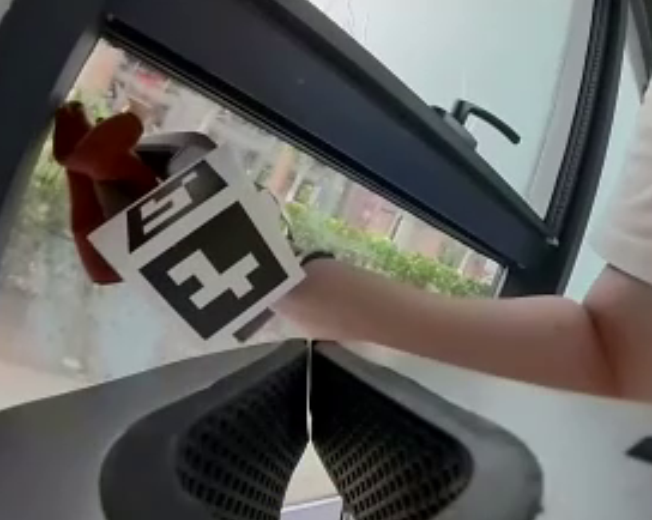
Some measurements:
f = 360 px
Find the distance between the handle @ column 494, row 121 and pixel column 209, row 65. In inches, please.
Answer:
17 in.
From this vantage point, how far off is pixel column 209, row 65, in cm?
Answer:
23 cm.
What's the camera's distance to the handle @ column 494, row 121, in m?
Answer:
0.49 m.
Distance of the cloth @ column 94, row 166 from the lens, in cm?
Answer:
21 cm.
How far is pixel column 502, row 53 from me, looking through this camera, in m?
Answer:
0.52 m.
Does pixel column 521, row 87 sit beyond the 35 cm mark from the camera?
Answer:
Yes.
